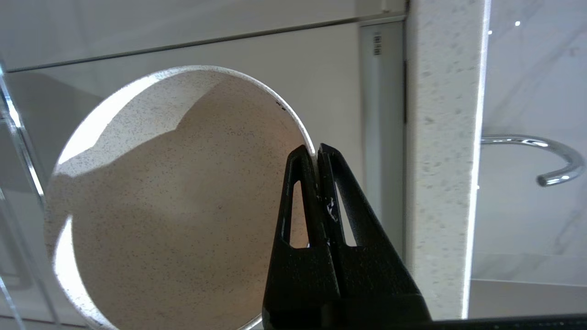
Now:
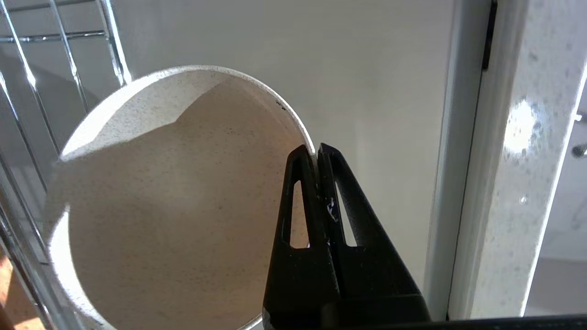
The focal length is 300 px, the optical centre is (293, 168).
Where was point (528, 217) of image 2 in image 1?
[449, 268]
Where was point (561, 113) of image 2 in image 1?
[460, 169]
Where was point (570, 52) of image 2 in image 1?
[457, 115]
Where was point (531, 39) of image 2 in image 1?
[422, 104]
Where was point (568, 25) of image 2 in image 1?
[451, 93]
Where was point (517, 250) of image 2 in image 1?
[444, 299]
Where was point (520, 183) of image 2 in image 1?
[436, 235]
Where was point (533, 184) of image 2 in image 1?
[448, 236]
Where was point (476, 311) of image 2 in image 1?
out of view
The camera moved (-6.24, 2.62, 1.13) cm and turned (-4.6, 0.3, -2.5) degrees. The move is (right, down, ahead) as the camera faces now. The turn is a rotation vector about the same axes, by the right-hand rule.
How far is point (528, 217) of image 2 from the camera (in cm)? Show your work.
In image 1: (449, 268)
Lens distortion: small
Without the rotation = (449, 268) rotated by (4.6, -0.3, 2.5) degrees = (439, 248)
Shift in x = 439 - 528 = -89 px
Pixels from centre = 439 - 293 = 146 px
Depth = (focal length × move right - pixels from centre × move ahead) / shift = (300 × (-6.24) - 146 × 1.13) / (-89) = (-1872 - 164.98) / (-89) = -2036.98 / (-89) = 22.9 cm
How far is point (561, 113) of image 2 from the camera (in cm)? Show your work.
In image 1: (460, 169)
Lens distortion: small
Without the rotation = (460, 169) rotated by (4.6, -0.3, 2.5) degrees = (459, 152)
Shift in x = 459 - 561 = -102 px
Pixels from centre = 459 - 293 = 166 px
Depth = (focal length × move right - pixels from centre × move ahead) / shift = (300 × (-6.24) - 166 × 1.13) / (-102) = (-1872 - 187.58) / (-102) = -2059.58 / (-102) = 20.2 cm
